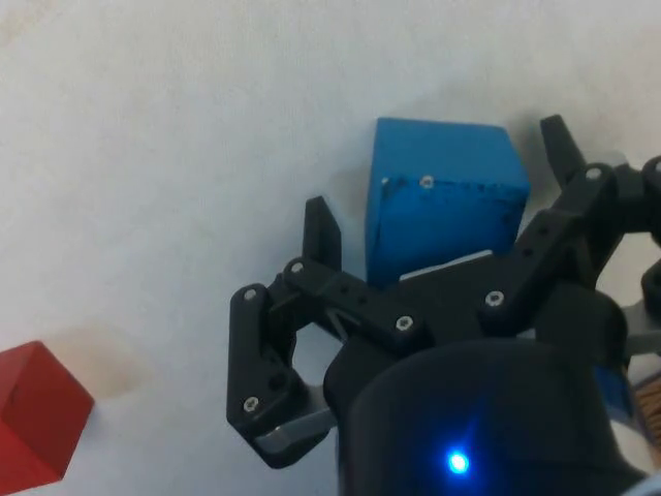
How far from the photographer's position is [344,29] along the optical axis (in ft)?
0.743

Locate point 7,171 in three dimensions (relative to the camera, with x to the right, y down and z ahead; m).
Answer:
(-0.134, -0.036, 0.262)

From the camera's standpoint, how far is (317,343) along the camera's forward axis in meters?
0.313

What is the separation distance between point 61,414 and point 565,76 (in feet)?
0.902

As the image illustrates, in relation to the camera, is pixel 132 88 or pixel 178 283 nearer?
pixel 132 88

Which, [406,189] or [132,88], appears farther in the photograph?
[132,88]

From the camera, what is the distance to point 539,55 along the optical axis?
0.230 m

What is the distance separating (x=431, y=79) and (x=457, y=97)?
1.3 cm

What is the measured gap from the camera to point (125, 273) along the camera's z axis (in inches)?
11.46

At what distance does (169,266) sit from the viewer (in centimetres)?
28.8

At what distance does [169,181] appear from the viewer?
0.263 metres

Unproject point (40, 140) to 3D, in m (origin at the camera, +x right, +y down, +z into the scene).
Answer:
(-0.117, -0.048, 0.254)

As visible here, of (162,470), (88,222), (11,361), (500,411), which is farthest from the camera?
(162,470)

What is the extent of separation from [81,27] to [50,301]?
134mm

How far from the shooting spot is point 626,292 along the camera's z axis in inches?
11.51

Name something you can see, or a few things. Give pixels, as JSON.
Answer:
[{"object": "block", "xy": [442, 212]}]

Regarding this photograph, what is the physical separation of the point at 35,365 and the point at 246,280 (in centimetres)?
11.3

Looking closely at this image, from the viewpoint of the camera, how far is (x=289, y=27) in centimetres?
22.6
